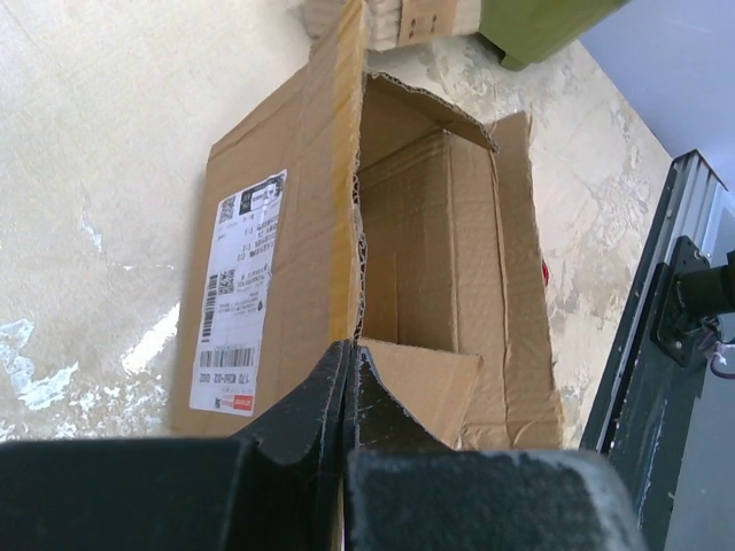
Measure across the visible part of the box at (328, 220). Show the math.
Physical span ~ 21.0 cm
Opposite edges: (201, 214), (535, 230)
Apparent span = sqrt((535 - 201)**2 + (230 - 214)**2) = 334 px
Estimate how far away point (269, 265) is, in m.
0.20
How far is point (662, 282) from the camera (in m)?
0.61
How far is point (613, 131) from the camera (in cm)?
65.8
